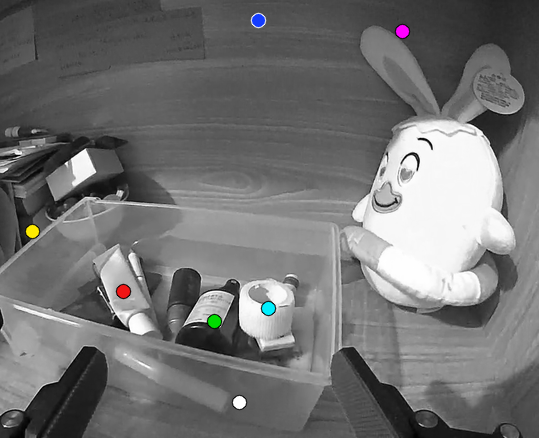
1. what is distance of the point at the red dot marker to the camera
25.3 centimeters
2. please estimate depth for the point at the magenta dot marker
29.3 centimeters
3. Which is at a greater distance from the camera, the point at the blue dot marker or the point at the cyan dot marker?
The point at the blue dot marker
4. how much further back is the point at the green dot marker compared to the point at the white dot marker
3.7 centimeters
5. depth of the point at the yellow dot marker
32.2 centimeters
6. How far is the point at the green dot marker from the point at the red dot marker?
9.9 centimeters
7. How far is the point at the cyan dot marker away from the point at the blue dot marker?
29.4 centimeters
